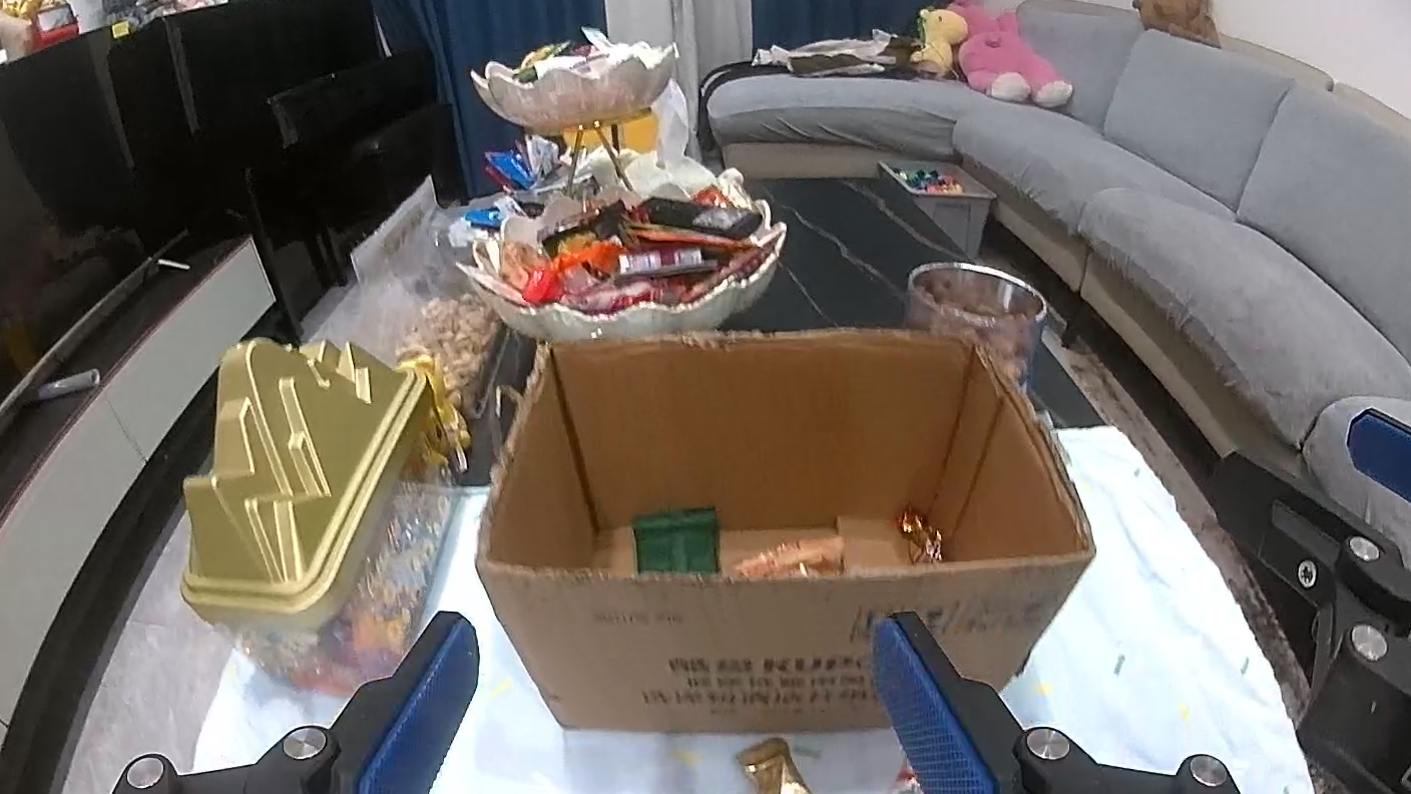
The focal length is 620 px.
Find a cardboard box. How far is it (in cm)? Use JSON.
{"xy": [783, 629], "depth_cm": 22.0}
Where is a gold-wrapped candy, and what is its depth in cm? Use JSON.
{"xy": [780, 789], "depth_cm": 27.0}
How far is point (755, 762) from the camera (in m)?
0.284
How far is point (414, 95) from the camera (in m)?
1.954
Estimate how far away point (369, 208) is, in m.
1.725
